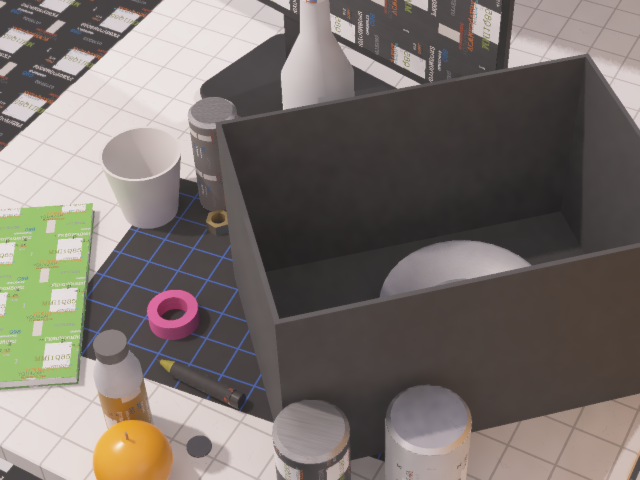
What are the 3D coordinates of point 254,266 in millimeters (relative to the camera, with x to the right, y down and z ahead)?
(-57, 23, 1032)

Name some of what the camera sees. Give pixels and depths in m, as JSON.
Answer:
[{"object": "can", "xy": [427, 435], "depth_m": 1.010}, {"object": "coin", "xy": [199, 446], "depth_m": 1.139}]

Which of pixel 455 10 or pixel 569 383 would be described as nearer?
pixel 569 383

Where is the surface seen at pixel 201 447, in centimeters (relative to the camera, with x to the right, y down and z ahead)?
(-11.4, 19.9, 113.8)

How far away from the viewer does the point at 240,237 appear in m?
1.114

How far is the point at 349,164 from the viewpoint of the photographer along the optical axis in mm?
1209

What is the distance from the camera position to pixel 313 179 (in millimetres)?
1212

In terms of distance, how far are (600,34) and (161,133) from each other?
618mm

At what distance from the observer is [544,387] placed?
111.8 centimetres

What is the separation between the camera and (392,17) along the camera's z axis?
1.288m

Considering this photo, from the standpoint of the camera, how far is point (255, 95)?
1.492 meters

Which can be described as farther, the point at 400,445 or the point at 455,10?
the point at 455,10

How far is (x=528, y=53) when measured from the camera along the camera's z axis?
155.0 cm

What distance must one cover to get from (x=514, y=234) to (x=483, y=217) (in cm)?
4.0

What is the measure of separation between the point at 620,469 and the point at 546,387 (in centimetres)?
10.1

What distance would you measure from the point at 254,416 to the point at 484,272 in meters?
0.289

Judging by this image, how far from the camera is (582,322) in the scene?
3.477ft

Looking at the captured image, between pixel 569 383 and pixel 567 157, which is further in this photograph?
pixel 567 157
